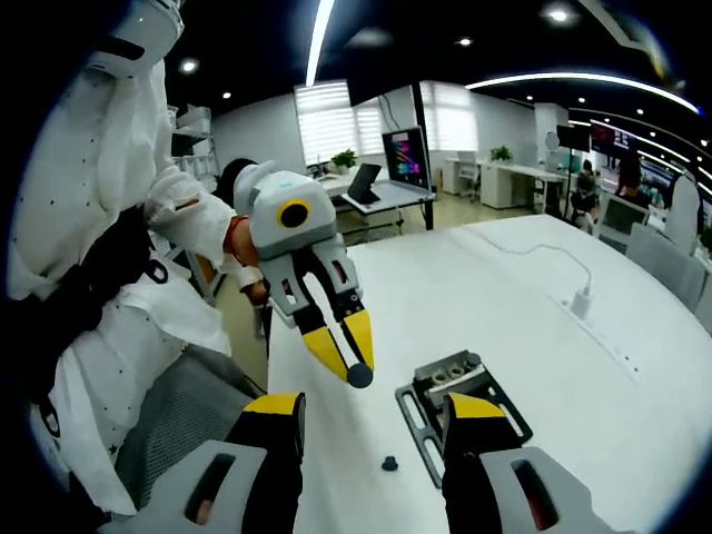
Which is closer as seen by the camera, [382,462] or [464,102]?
[382,462]

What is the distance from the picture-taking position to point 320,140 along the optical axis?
11.951 ft

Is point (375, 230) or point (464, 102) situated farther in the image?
point (464, 102)

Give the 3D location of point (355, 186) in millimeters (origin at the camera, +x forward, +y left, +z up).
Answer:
(876, 41, 379)

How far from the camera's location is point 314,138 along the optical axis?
3.593 meters

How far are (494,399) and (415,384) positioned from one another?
111 mm

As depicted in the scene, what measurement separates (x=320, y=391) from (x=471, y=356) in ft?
0.694

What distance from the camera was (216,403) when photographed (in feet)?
0.761

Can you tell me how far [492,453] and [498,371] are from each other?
30.0 cm

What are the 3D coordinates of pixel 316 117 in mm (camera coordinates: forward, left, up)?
(3397, 878, 2941)

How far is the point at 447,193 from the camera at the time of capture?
409.4 cm

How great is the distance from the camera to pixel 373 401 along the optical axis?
29.2 cm

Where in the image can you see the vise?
(462, 389)

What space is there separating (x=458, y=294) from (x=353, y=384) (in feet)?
1.206

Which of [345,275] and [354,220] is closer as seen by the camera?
[345,275]

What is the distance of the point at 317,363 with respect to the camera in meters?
0.359

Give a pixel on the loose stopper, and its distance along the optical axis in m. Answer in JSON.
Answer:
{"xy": [389, 463], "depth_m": 0.204}

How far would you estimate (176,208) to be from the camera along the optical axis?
0.231m

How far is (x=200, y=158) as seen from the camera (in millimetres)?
1794
